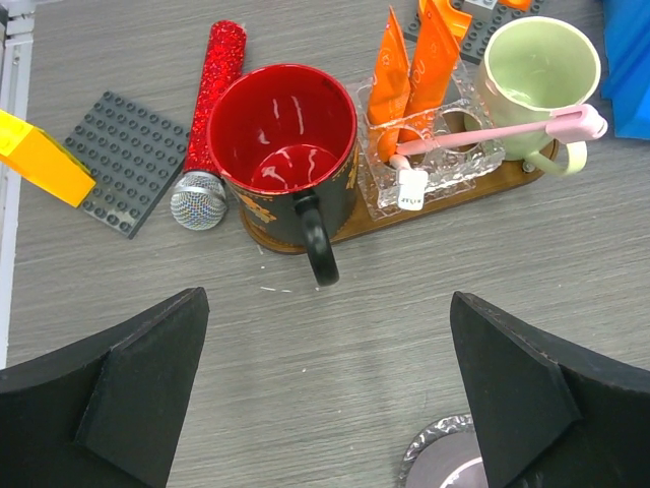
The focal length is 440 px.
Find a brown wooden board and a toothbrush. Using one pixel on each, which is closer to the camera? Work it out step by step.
Brown wooden board: at (507, 178), depth ≈ 40.0 cm
Toothbrush: at (576, 124), depth ≈ 25.3 cm
Compare the depths: 25.3 < 40.0
Closer: toothbrush
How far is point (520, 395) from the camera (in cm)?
9.3
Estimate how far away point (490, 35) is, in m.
0.47
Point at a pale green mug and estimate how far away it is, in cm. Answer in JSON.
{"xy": [539, 70], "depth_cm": 38.1}
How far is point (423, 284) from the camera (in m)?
0.40
